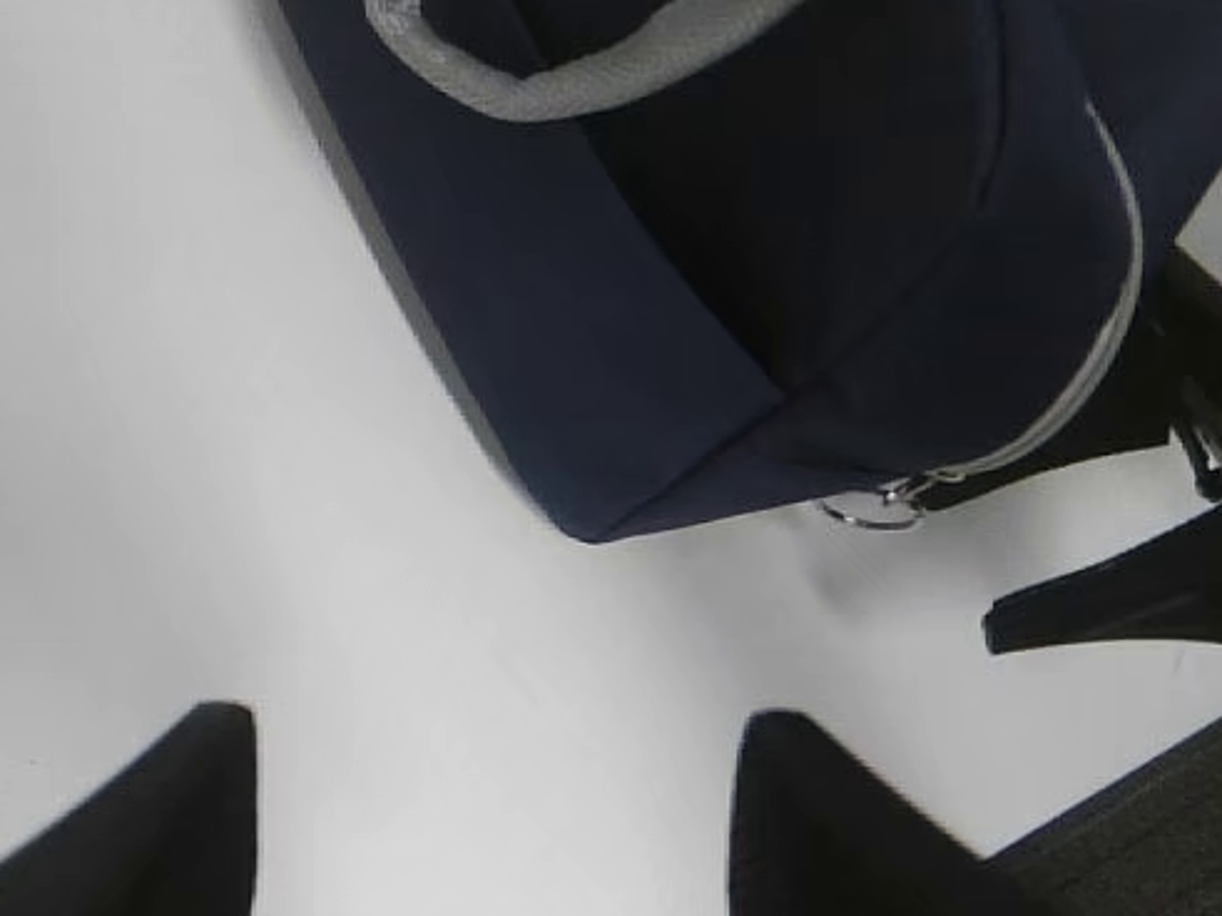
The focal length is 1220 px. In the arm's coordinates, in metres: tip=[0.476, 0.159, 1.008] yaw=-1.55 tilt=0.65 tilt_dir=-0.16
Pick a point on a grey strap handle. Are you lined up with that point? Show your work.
Grey strap handle: pixel (596, 88)
Going straight down, the gripper lands at: (384, 863)
Error right in the image ≈ 0.030 m
Error up in the image ≈ 0.153 m
Image right, in the arm's axes = (cos(yaw), sin(yaw)) = (cos(-1.55), sin(-1.55)) = (0.021, -1.000)
Image up, in the arm's axes = (-sin(yaw), cos(yaw)) = (1.000, 0.021)
Move = error right × image right + error up × image up = 0.030 × (0.021, -1.000) + 0.153 × (1.000, 0.021) = (0.154, -0.027) m
Goal = tip + move = (0.476, 0.159) + (0.154, -0.027) = (0.630, 0.132) m
Length of the move = √(0.154² + (-0.027)²) = 0.156 m
Lined up (within 0.02 m)? 0.156 ≥ 0.02, so no
